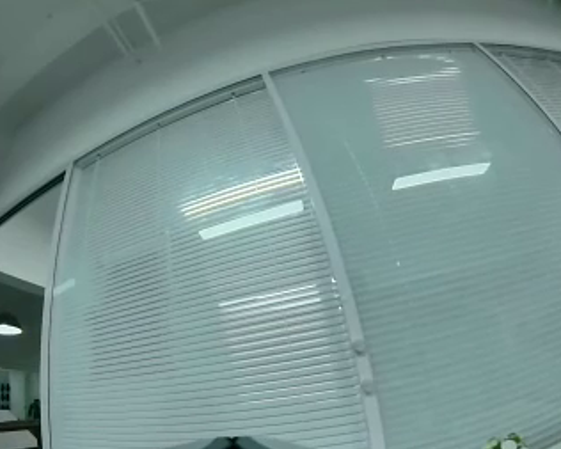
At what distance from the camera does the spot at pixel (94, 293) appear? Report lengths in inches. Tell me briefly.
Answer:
31.4 inches from the camera.
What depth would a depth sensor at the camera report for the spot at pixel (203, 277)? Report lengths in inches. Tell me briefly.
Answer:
About 30.2 inches from the camera.
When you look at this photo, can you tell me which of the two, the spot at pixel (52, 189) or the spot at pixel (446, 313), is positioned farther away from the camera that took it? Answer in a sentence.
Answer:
The spot at pixel (52, 189) is deeper.
